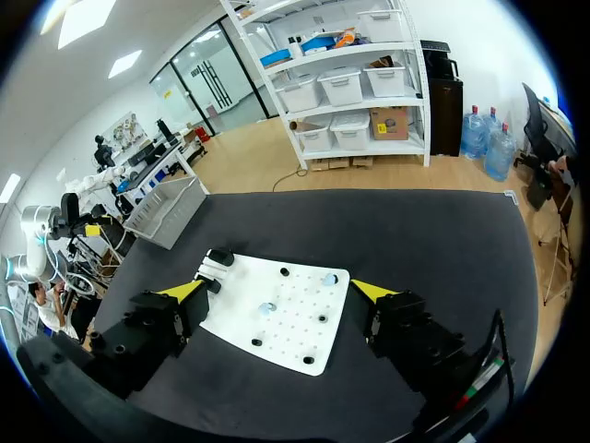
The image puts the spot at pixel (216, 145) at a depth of 3.593 meters.
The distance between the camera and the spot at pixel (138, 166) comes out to 1.696 meters.
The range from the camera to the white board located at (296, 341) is 0.222 meters.
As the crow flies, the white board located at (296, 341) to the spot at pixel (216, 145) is 3.967 meters.
